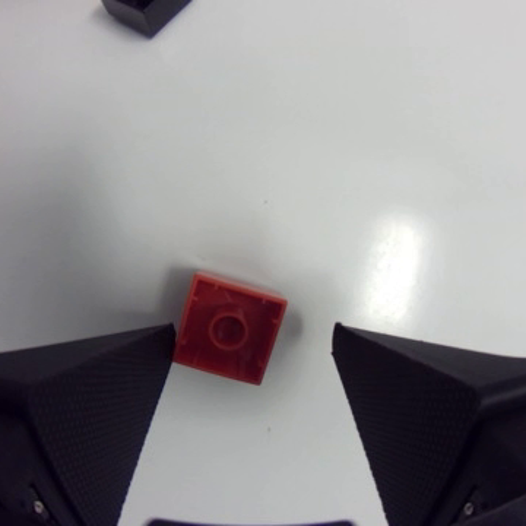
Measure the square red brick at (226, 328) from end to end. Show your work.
True size ~ 3.3 cm
Edge pixels: (183, 315), (274, 343)
Size in the image = sqrt((274 - 183)**2 + (343 - 315)**2) = 95 px
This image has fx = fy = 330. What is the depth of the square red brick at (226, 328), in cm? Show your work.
Depth = focal length * true size / size in the image = 330 * 3.3 / 95 = 11.5 cm
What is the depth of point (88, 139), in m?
0.123
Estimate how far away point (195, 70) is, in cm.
12.6
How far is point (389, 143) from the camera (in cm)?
13.1
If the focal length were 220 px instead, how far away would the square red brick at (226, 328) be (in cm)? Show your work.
Depth = focal length * true size / size in the image = 220 * 3.3 / 95 = 7.6 cm
